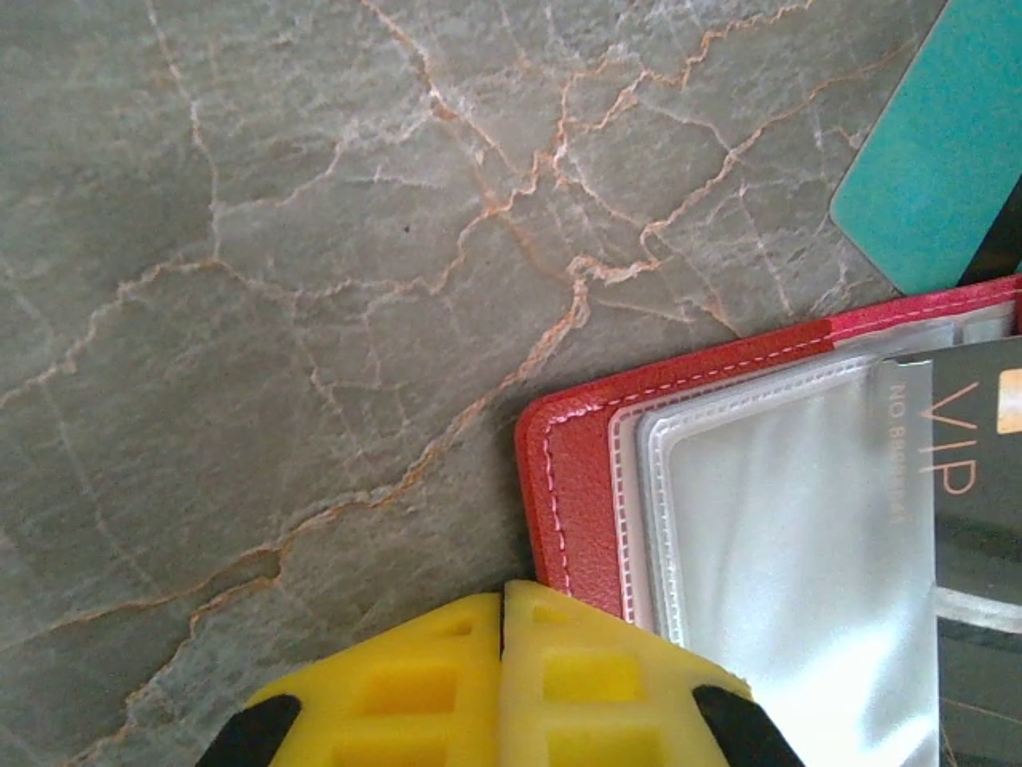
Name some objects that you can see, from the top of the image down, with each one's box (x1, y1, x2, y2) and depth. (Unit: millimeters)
teal card: [830, 0, 1022, 294]; 108 mm
red leather card holder: [516, 276, 1022, 617]; 84 mm
black VIP card: [902, 337, 1022, 606]; 105 mm

